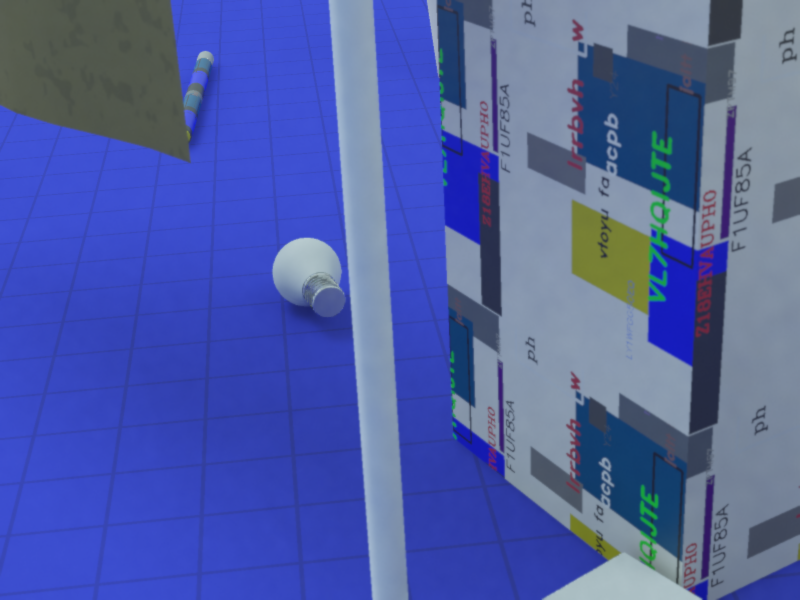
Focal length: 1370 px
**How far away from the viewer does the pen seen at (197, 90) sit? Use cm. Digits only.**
69

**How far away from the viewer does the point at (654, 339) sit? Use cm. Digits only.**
30

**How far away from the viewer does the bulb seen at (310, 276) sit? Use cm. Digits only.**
46

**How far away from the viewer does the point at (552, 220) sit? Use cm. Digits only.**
32

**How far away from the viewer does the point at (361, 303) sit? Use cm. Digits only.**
23

